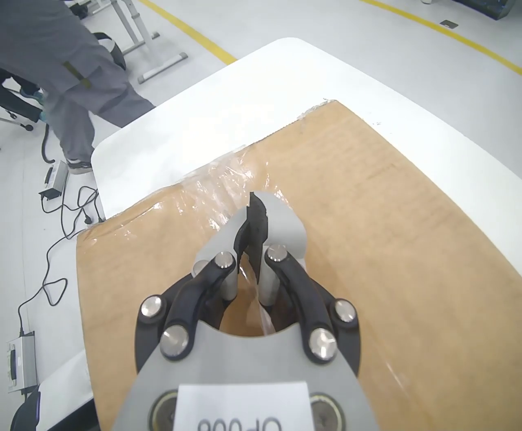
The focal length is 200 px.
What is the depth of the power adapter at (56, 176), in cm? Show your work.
Physical span ≈ 27.7 cm
Edge pixels: (48, 199), (63, 161)
Span in the image = √((63 − 48)² + (199 − 161)²) = 41 px
Distance from the camera = focal length × physical span ÷ span in the image = 200 × 27.7 ÷ 41 = 135.1 cm
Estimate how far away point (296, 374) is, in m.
0.05
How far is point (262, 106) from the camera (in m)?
0.40
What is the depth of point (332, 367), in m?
0.05
